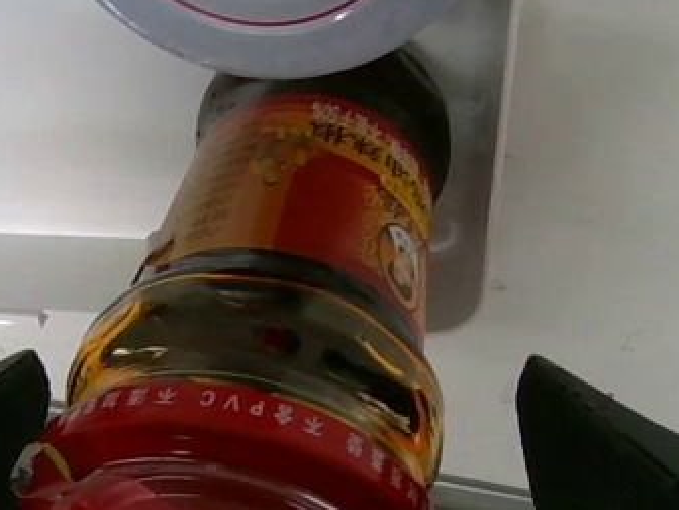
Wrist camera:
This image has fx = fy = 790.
Need depth of point (140, 399) from the camera. A rough figure will do. Point (140, 399) sits 10 centimeters from the camera.
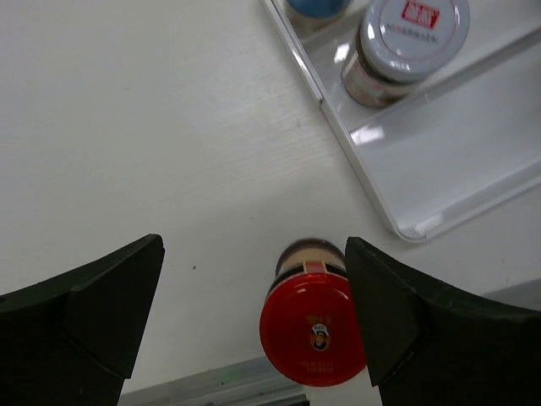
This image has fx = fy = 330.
Need depth of point (94, 213) from the camera. A rough figure will do. Point (94, 213) sits 34 centimeters from the camera.
